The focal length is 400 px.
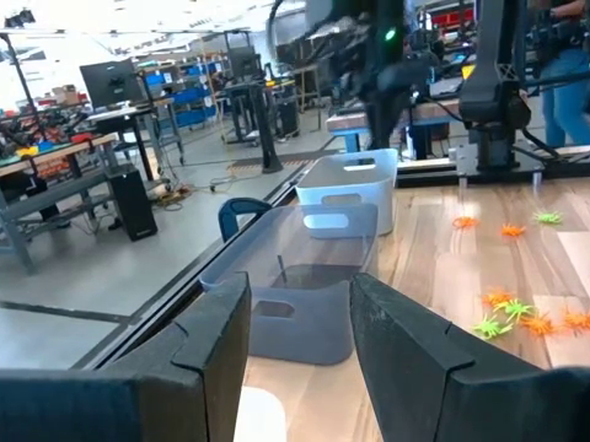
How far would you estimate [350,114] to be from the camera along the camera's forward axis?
1.814 m

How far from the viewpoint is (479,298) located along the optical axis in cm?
40.2

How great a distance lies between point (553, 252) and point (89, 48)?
16.908 ft

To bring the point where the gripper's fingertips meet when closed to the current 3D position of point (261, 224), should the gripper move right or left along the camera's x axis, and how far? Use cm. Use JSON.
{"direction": "left", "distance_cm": 4.7}

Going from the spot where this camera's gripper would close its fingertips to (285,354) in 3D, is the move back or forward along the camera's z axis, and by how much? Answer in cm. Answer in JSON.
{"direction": "forward", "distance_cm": 24.8}

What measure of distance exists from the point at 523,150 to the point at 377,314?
29.27 inches

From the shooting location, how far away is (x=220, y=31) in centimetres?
494.5

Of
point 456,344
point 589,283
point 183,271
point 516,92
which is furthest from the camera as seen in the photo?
point 183,271

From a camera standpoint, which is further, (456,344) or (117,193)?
(117,193)

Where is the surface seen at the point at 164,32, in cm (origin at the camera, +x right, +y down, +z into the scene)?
(-159.3, -229.3, 473.4)

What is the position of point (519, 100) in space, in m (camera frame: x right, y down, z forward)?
(0.347, -0.188, 0.639)

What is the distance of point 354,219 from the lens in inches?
22.18

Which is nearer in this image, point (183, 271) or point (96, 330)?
point (96, 330)

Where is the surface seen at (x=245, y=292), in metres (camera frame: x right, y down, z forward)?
(-0.011, 0.016, 0.090)

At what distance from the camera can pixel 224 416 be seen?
7.3cm

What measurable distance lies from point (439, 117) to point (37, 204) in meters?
2.891

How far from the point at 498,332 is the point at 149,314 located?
1.149 ft

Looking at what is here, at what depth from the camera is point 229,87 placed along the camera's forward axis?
16.306ft

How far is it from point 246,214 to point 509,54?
19.08 inches

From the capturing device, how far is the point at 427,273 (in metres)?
0.462

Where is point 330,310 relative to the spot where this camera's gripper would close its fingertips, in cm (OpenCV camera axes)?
(2.5, 5.1, 21.1)

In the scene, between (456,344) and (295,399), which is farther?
(295,399)

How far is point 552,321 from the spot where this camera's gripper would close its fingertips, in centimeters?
33.7

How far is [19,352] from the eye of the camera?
2.005 metres

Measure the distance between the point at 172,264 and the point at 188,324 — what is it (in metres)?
2.828

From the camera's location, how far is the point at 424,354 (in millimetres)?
68

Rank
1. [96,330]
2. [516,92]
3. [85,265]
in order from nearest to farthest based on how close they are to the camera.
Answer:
[516,92] < [96,330] < [85,265]
